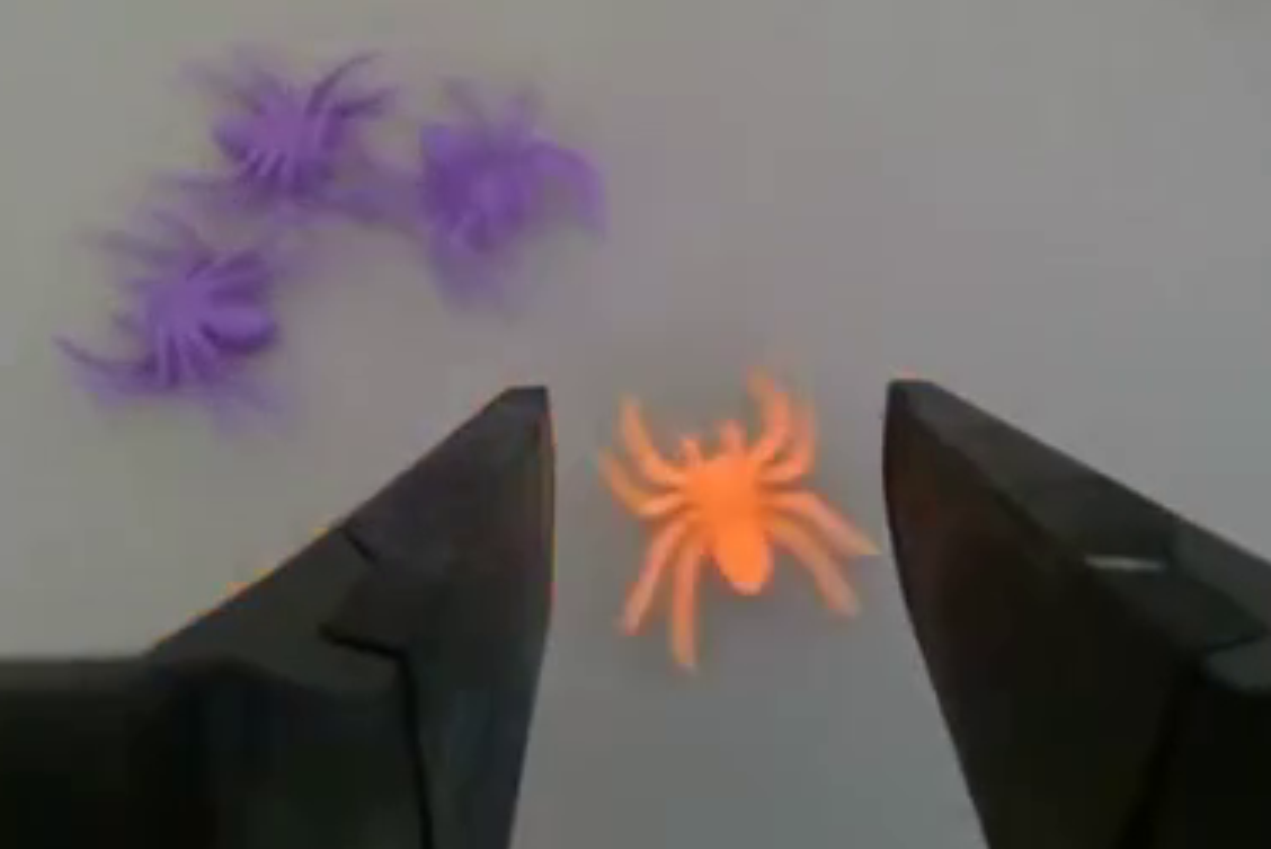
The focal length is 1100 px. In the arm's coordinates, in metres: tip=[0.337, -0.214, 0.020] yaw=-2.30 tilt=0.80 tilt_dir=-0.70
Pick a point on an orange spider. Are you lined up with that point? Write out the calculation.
Orange spider: at (721, 519)
Where the gripper would land, going straight down: (702, 501)
Error right in the picture ≈ 0.002 m
Error up in the picture ≈ -0.002 m
Picture right, in the arm's axes = (cos(yaw), sin(yaw)) = (cos(-2.30), sin(-2.30)) = (-0.666, -0.746)
Picture up, in the arm's axes = (-sin(yaw), cos(yaw)) = (0.746, -0.666)
Move = error right × picture right + error up × picture up = 0.002 × (-0.666, -0.746) + (-0.002) × (0.746, -0.666) = (-0.003, 0.000) m
New position = tip + move = (0.337, -0.214) + (-0.003, 0.000) = (0.334, -0.214) m
Length of the move = √((-0.003)² + 0.000²) = 0.003 m
Lined up (within 0.02 m)? 0.003 < 0.02, so yes
